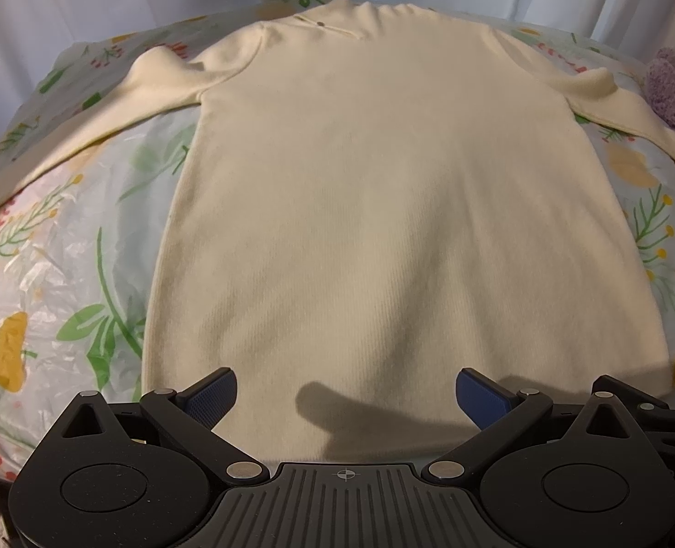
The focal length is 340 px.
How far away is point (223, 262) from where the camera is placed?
22.0 centimetres

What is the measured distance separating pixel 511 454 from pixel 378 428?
0.395 feet

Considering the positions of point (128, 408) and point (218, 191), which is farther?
point (218, 191)

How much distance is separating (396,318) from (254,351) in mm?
84

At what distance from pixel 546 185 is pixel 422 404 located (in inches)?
8.07

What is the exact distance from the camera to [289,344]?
0.634ft

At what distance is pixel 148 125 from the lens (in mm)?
298

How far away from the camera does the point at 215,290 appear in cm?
21.0

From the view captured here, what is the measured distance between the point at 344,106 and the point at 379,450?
276mm

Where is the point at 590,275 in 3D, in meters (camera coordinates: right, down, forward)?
(0.188, -0.001, 0.205)

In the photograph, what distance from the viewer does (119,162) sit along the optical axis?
10.83 inches

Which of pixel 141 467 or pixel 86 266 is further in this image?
pixel 86 266

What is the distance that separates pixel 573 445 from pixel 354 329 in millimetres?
143

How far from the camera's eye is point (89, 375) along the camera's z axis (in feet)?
0.60

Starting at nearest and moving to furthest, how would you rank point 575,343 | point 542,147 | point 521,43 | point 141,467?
point 141,467
point 575,343
point 542,147
point 521,43

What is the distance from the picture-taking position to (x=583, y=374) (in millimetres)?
175

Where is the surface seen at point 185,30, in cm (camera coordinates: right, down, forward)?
(-24.8, -39.9, 41.4)

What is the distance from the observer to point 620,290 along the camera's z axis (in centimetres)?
19.8

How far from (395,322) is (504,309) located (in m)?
0.07

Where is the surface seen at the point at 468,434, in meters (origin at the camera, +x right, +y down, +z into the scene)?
(0.073, 0.089, 0.166)

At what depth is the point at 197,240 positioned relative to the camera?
0.749 ft

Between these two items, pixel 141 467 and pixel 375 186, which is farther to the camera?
pixel 375 186

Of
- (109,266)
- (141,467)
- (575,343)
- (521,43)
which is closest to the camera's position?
(141,467)
